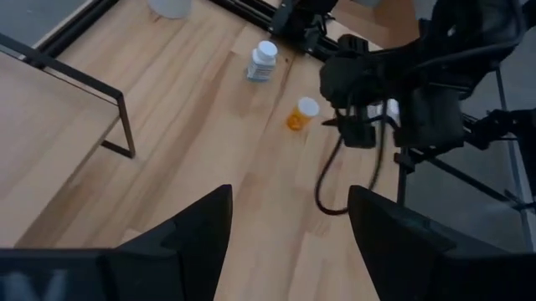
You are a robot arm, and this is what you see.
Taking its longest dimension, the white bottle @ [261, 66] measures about 85 mm.
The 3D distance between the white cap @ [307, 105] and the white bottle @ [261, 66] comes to 126 mm.
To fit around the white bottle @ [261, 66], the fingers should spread 51 mm.
